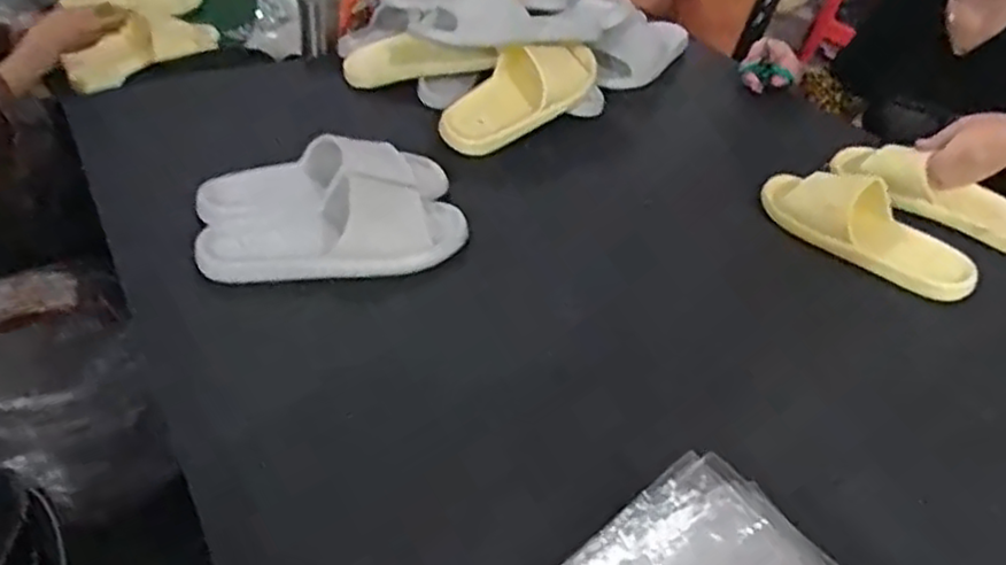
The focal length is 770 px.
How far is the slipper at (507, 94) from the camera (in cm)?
100.0
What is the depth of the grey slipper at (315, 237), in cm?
77.0
